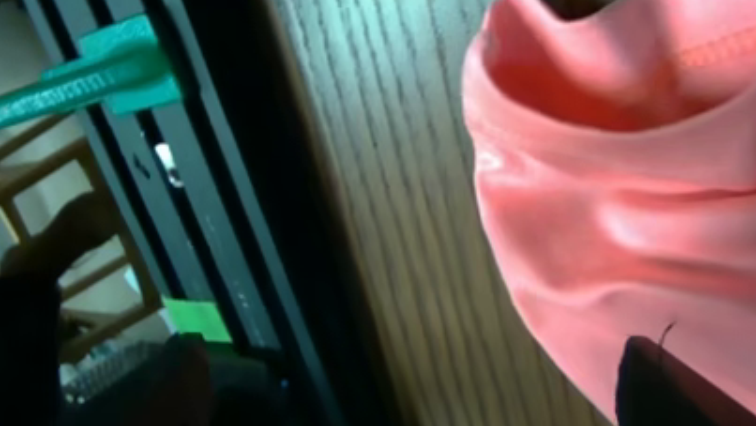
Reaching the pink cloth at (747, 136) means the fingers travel 6.2 centimeters to the right, 2.8 centimeters up and 3.3 centimeters forward.
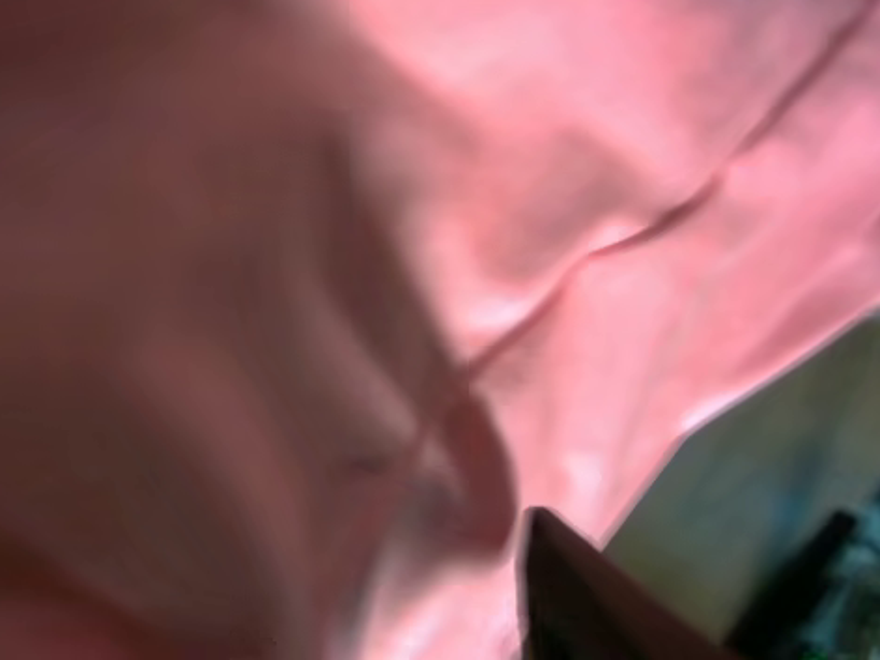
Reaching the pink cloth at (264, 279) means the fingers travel 1.3 centimeters to the left, 3.8 centimeters up and 1.5 centimeters forward.
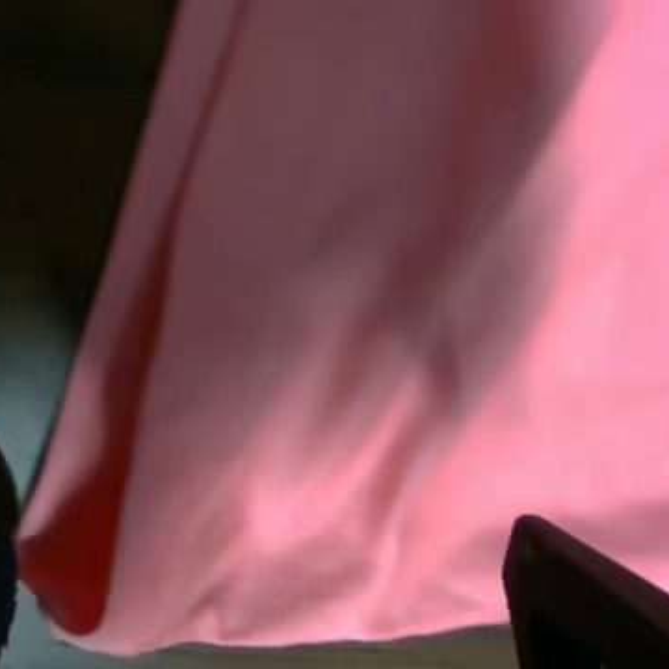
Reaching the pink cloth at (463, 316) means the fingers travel 4.3 centimeters to the right, 2.4 centimeters up and 3.6 centimeters forward.
